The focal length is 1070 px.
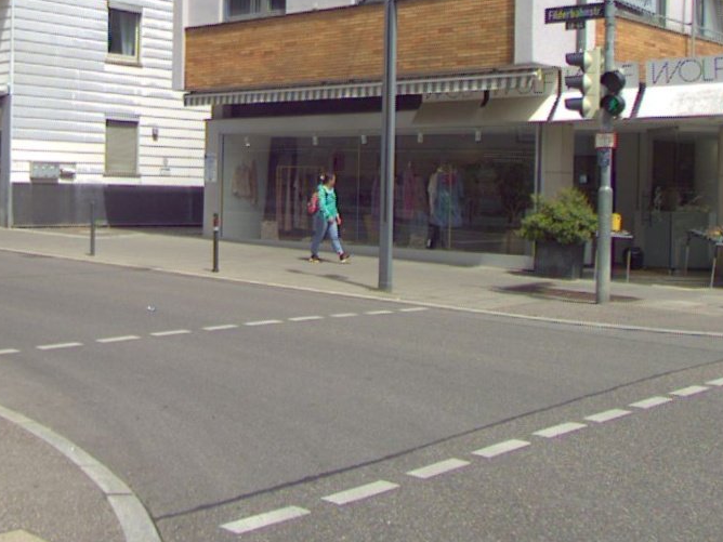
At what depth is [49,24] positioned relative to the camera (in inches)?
973

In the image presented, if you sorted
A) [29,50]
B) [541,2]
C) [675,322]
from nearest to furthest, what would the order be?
[675,322]
[541,2]
[29,50]

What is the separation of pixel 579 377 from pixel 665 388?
0.60 meters

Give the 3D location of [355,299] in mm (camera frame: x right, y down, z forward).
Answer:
(-116, 331, 13813)

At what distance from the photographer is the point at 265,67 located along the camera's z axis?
20.8m

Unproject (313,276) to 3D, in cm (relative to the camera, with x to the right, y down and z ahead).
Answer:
(-74, 7, 1627)

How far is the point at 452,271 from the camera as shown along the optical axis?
58.1ft

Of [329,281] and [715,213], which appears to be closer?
[329,281]

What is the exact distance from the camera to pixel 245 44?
69.3 feet

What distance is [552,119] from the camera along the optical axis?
18919mm

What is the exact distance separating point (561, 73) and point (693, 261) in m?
3.75

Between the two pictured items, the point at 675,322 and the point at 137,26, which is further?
the point at 137,26

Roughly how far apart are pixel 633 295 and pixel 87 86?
49.6ft

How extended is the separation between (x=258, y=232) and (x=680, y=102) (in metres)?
9.70

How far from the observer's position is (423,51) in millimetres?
18838

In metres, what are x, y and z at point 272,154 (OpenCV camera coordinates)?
(-1.98, -2.50, 24.10)

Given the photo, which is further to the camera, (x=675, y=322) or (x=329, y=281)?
(x=329, y=281)

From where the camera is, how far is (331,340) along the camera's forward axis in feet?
32.8

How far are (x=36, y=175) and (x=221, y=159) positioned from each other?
5.01 metres

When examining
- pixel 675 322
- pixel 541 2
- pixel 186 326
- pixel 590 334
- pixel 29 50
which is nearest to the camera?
pixel 186 326

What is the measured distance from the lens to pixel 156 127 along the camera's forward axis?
27.7 metres

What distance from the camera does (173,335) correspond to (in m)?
9.65

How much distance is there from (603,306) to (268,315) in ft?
14.4
